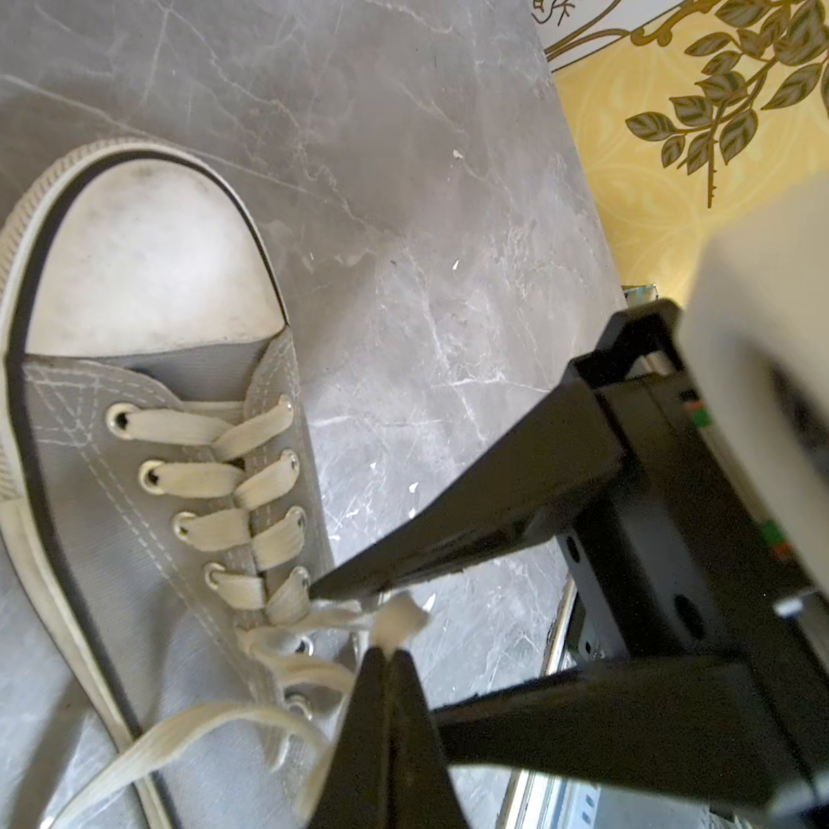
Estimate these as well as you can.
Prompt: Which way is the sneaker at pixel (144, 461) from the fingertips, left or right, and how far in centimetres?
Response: 6.2 cm left

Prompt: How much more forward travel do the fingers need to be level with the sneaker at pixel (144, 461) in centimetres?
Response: 4.3 cm

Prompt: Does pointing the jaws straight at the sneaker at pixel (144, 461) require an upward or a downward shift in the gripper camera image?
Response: Up

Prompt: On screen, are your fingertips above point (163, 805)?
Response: Yes

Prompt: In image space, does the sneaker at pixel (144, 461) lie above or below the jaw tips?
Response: Above

